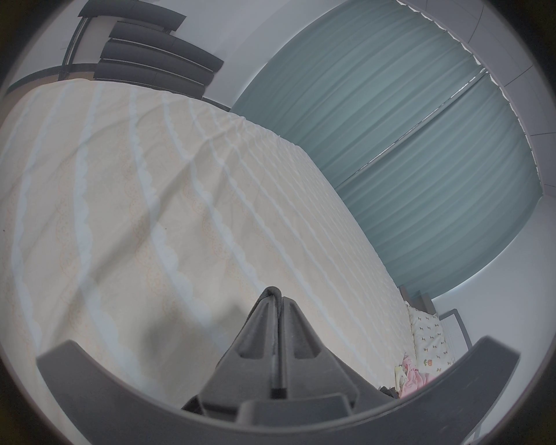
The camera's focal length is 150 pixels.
Comparing the spot at x=214, y=332 and the spot at x=205, y=143, the more distant object is the spot at x=205, y=143.
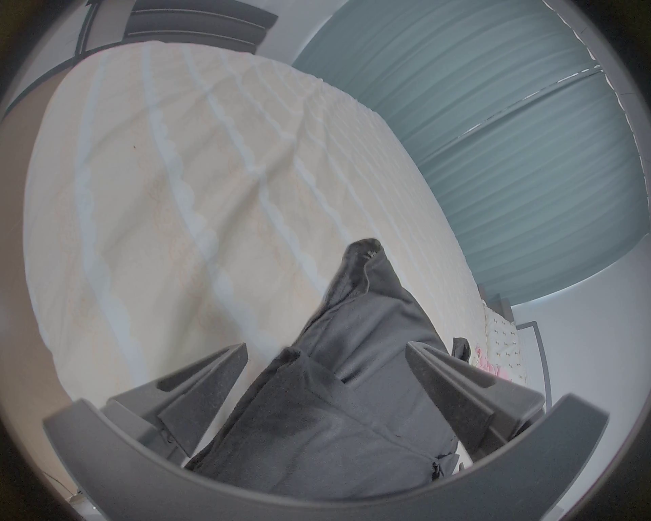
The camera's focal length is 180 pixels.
Comparing the spot at x=396, y=176 and the spot at x=273, y=224, the more distant object is the spot at x=396, y=176.
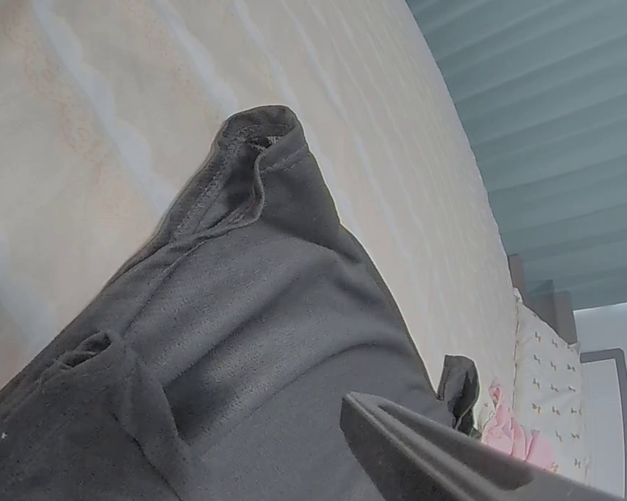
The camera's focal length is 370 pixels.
Comparing the spot at x=331, y=50 and the spot at x=454, y=391, the more distant object is the spot at x=454, y=391.
